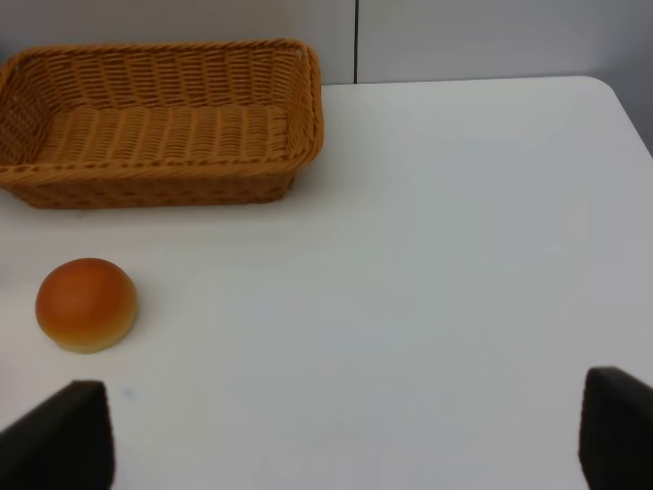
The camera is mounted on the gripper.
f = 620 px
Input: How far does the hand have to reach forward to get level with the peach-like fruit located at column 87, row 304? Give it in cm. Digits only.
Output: 28.1
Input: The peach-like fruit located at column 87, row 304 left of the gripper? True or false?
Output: True
